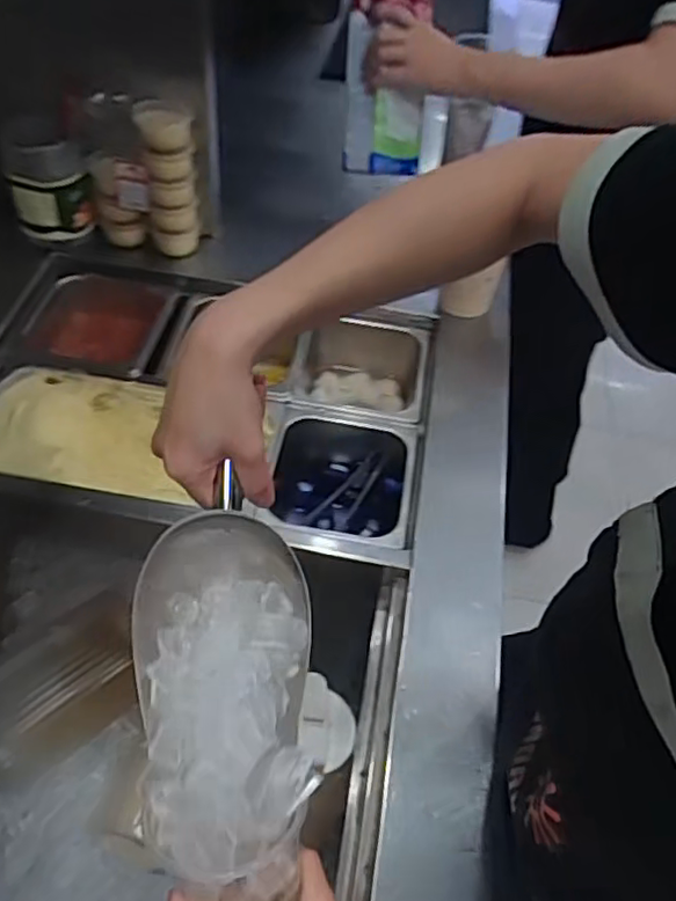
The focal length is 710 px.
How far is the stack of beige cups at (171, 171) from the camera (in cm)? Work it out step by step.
Edges: (158, 100), (180, 260)
Real span: about 19.6 cm
Span in pixels = sqrt((180 - 158)^2 + (260 - 100)^2) = 162 px
Distance = focal length * real span / span in pixels = 710 * 19.6 / 162 = 85.9 cm
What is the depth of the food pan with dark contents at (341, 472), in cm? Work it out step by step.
Edges: (274, 479), (408, 479)
Real span: about 14.5 cm
Span in pixels = 408 - 274 = 134 px
Distance = focal length * real span / span in pixels = 710 * 14.5 / 134 = 76.8 cm
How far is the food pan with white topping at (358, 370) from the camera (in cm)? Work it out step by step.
Edges: (295, 352), (424, 375)
Real span: about 16.1 cm
Span in pixels = sqrt((424 - 295)^2 + (375 - 352)^2) = 131 px
Distance = focal length * real span / span in pixels = 710 * 16.1 / 131 = 87.3 cm
